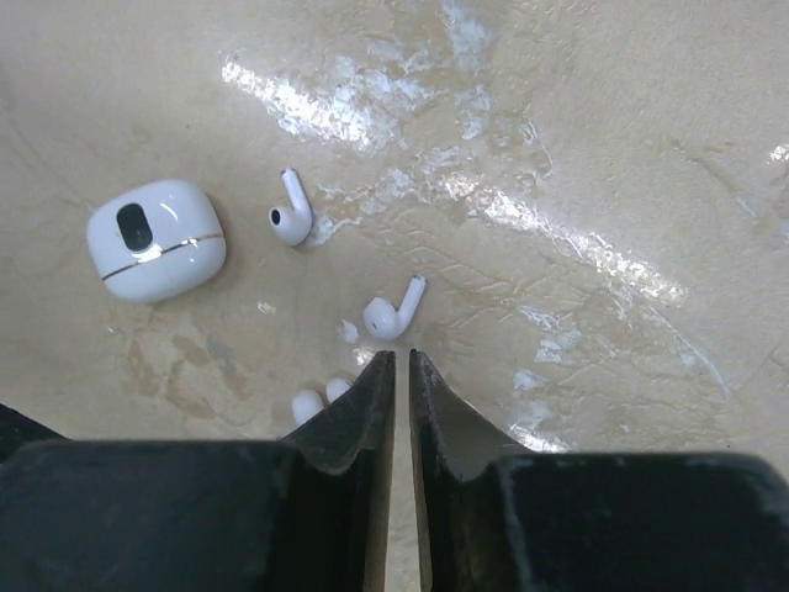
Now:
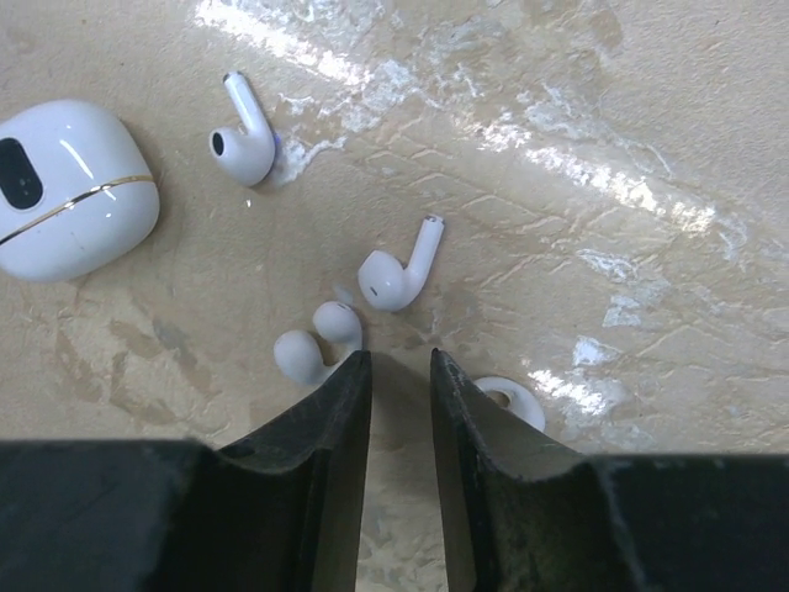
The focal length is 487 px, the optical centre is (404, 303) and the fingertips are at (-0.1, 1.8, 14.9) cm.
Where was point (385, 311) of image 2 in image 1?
[381, 340]
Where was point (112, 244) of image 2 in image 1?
[191, 280]
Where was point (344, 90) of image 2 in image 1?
[363, 186]
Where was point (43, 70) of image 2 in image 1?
[153, 156]
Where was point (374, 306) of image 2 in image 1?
[373, 336]
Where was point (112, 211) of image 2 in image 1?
[195, 257]
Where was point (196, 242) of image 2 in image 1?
[247, 282]
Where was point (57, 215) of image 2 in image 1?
[159, 257]
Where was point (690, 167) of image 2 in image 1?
[595, 255]
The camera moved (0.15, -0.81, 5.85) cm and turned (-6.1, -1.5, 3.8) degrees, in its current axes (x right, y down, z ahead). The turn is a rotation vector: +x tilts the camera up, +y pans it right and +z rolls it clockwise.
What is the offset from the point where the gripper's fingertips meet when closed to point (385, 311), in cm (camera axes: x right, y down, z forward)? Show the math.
Match in image 1: (381, 340)
Lens distortion: small
With the camera's turn undone = (381, 340) rotated by (6.1, 1.5, -3.8) degrees = (395, 289)
Parallax in y = 289 - 311 = -22 px
Pixels from centre = 289 - 303 = -14 px
Depth = (focal length × move down - pixels from centre × move ahead) / parallax = (487 × (-0.81) - (-14) × 5.85) / (-22) = (-394.47 - (-81.9)) / (-22) = -312.57 / (-22) = 14.2 cm
Right of the camera = (x - centre x) × depth / focal length = (385 - 404) × 14.2 / 487 = -0.6 cm
Down from the camera = (y - centre y) × depth / focal length = (311 - 303) × 14.2 / 487 = 0.2 cm
From the fingertips = (right, down, depth) - fingertips = (-0.6, 0.2, 14.2) - (-0.1, 1.8, 14.9) = (-0.5, -1.6, -0.7) cm
Between the fingers? maybe
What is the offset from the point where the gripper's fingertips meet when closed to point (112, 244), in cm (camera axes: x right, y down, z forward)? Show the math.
Match in image 1: (191, 280)
Lens distortion: small
With the camera's turn undone = (191, 280) rotated by (6.1, 1.5, -3.8) degrees = (201, 242)
Parallax in x = 201 - 112 = 89 px
Pixels from centre = 201 - 404 = -203 px
Depth = (focal length × move right - pixels from centre × move ahead) / parallax = (487 × 0.15 - (-203) × 5.85) / 89 = (73.05 - (-1187.55)) / 89 = 1260.6 / 89 = 14.2 cm
Right of the camera = (x - centre x) × depth / focal length = (112 - 404) × 14.2 / 487 = -8.5 cm
Down from the camera = (y - centre y) × depth / focal length = (244 - 303) × 14.2 / 487 = -1.7 cm
From the fingertips = (right, down, depth) - fingertips = (-8.5, -1.7, 14.2) - (-0.1, 1.8, 14.9) = (-8.4, -3.5, -0.7) cm
Between the fingers? no
